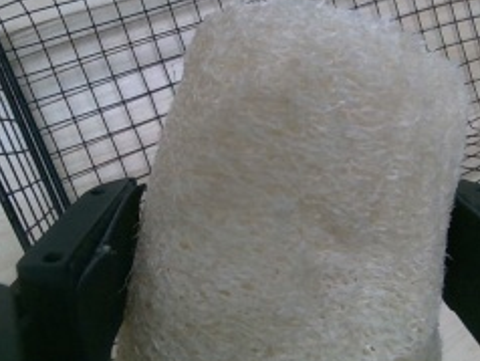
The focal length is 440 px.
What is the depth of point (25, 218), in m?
0.207
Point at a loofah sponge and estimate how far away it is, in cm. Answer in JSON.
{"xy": [281, 323], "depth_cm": 7.2}
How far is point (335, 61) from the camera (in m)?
0.072
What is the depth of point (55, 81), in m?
0.211
